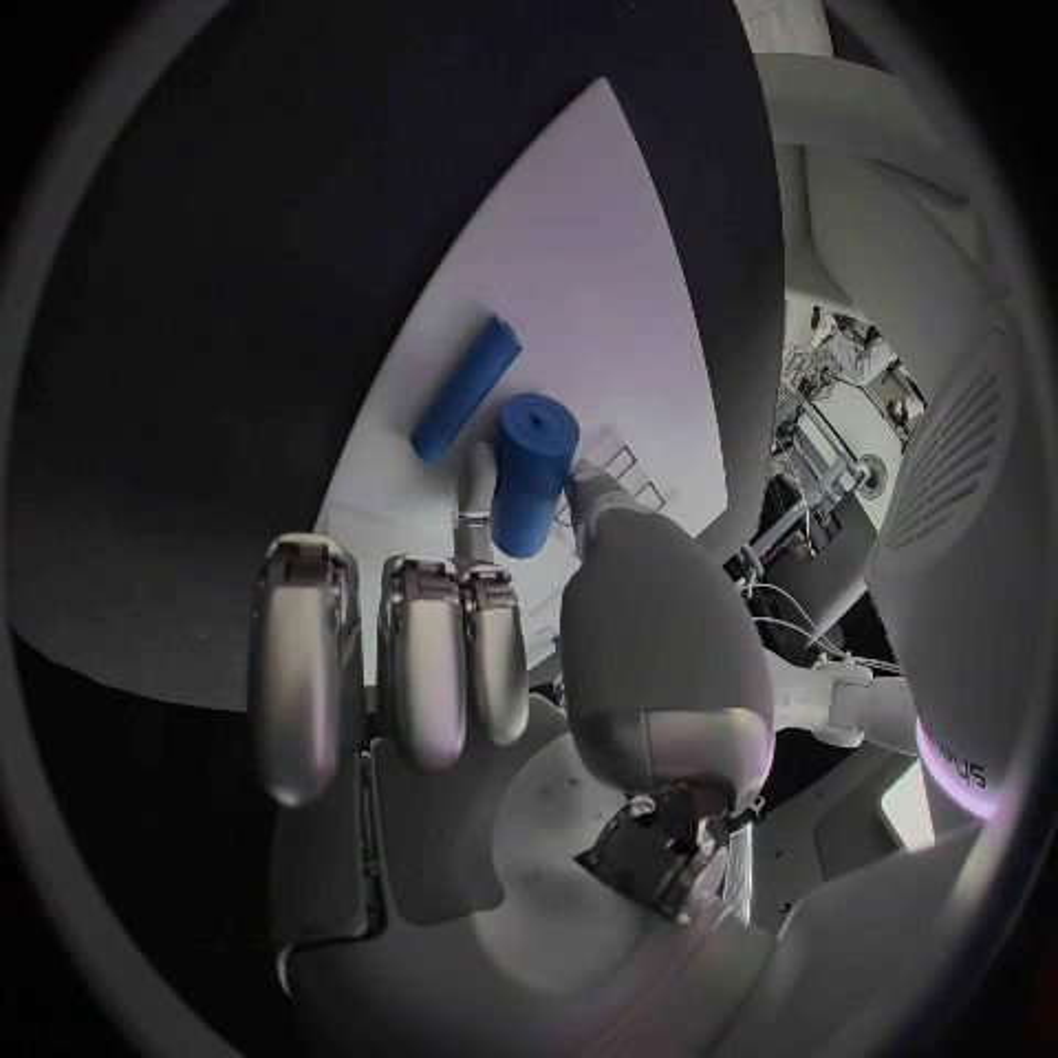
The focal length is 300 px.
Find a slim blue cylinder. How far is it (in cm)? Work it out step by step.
Position in the image: (494, 351)
Edge pixels: (417, 453), (508, 329)
Apparent span = √((508 − 417)² + (453 − 329)²) = 154 px
Physical span ≈ 4.8 cm
Distance = focal length × physical span ÷ apparent span = 300 × 4.8 ÷ 154 = 9.4 cm
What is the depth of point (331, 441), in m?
0.104
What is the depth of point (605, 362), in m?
0.126
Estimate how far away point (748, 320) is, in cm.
14.1
